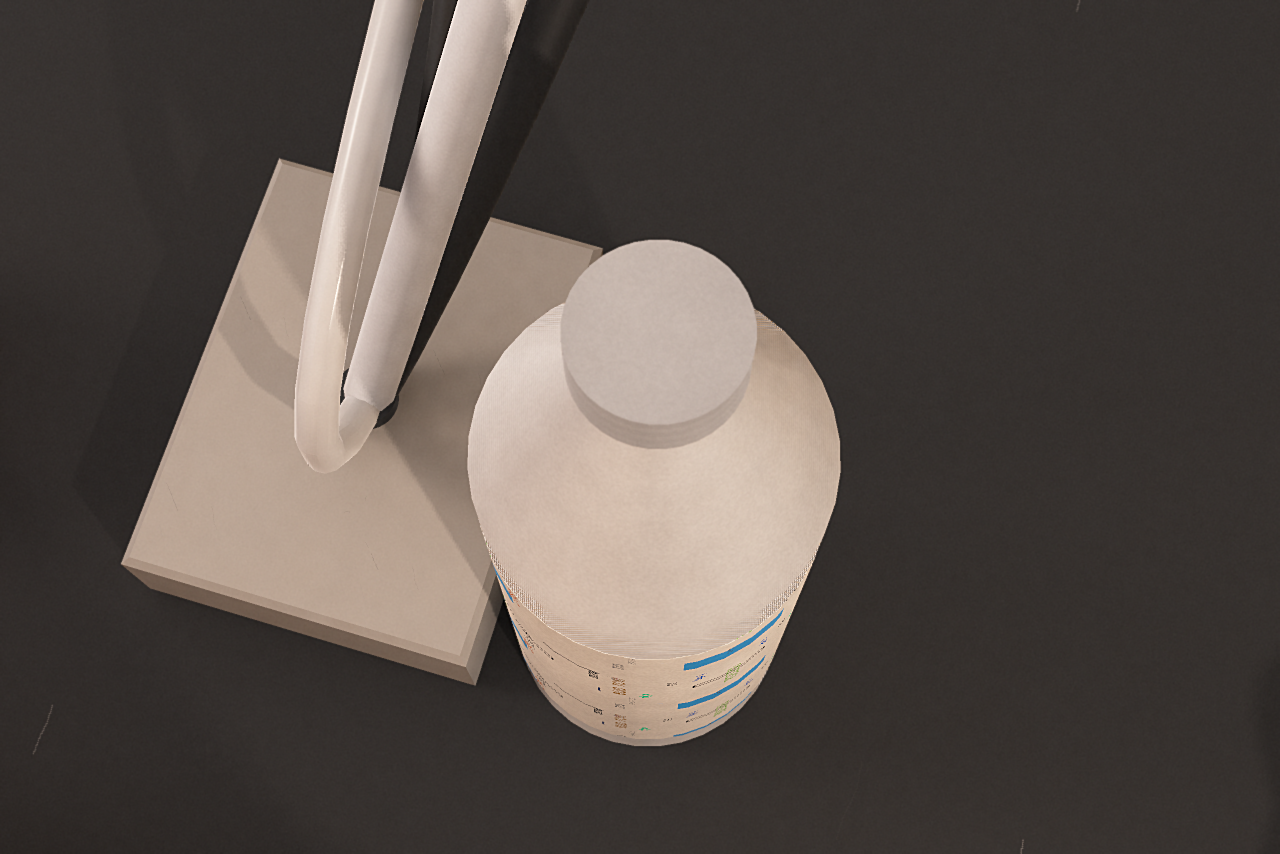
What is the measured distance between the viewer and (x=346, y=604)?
455 mm

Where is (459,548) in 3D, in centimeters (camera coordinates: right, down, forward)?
(-4.5, 3.1, 46.0)

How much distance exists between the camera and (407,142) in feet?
1.736

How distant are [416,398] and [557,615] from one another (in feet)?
0.485

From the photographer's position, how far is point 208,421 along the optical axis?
1.540 ft

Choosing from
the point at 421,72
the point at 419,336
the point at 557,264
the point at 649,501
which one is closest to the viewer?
the point at 649,501

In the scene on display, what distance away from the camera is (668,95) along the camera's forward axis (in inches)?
21.01

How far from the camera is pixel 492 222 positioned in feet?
1.595

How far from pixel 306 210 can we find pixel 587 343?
230mm

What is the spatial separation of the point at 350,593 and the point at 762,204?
165 mm

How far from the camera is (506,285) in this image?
0.481 m

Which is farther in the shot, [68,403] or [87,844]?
[68,403]

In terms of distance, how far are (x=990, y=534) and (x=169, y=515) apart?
0.217 metres

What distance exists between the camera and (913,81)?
535mm

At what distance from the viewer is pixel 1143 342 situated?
512 mm

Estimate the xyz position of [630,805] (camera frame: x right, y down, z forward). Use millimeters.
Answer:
(-2, 98, 473)

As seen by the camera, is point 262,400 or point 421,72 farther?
point 421,72
